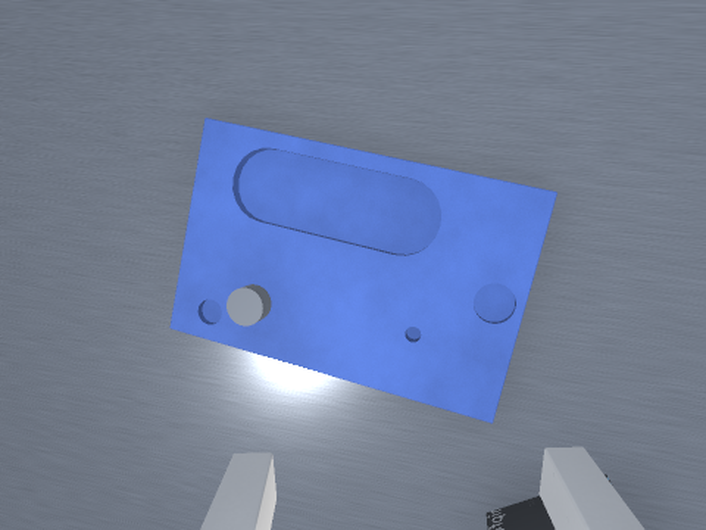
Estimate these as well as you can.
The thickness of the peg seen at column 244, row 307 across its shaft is 1 inch.
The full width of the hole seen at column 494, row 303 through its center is 1 inch.
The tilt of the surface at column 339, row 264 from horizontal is 0°.
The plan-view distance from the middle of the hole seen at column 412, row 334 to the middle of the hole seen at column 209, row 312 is 5 inches.
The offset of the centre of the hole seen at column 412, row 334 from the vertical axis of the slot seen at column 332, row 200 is 4 inches.
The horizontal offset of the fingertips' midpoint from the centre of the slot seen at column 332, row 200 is 4 inches.
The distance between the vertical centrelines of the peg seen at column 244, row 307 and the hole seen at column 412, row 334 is 4 inches.
